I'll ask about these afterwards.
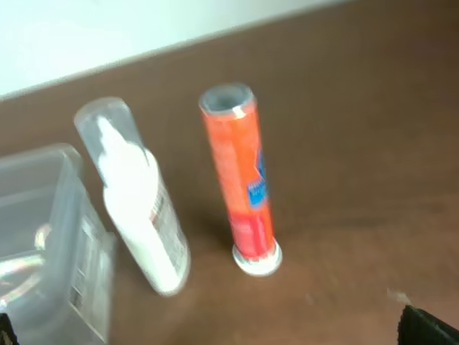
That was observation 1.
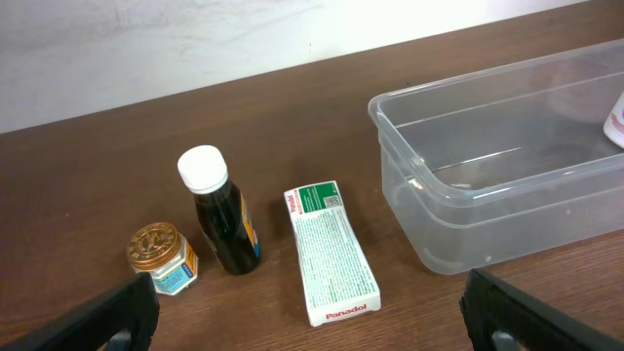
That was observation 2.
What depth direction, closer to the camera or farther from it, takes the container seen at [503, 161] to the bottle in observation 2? closer
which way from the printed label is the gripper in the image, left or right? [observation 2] right
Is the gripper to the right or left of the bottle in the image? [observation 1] right
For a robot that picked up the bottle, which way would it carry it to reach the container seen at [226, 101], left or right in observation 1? right
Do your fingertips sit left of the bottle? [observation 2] no
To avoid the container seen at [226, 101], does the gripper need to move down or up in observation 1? down
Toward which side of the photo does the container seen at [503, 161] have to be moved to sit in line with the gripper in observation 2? left
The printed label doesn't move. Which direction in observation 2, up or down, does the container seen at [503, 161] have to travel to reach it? down
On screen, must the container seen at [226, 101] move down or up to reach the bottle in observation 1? down
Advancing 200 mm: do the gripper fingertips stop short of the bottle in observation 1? no
